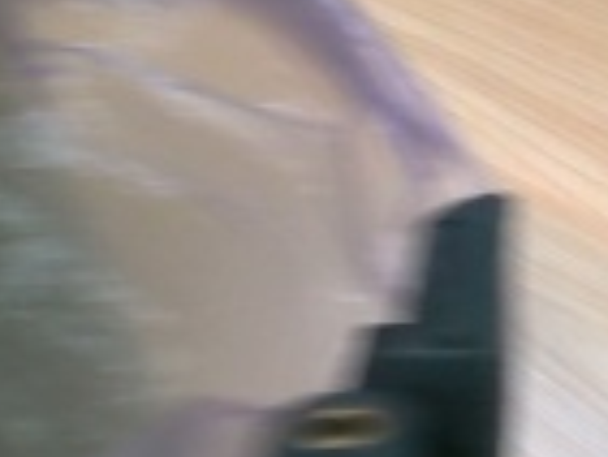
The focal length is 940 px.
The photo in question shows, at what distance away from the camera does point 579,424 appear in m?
0.227

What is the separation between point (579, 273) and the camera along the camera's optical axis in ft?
0.849

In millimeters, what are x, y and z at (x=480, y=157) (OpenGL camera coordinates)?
(57, 23, -301)

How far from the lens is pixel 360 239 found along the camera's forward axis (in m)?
0.289

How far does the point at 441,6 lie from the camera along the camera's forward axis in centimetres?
36.4

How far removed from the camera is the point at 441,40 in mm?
347

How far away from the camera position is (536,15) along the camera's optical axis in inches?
13.65

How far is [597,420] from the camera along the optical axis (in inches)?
8.91

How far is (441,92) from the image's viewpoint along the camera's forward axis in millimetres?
328

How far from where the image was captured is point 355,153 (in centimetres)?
31.4
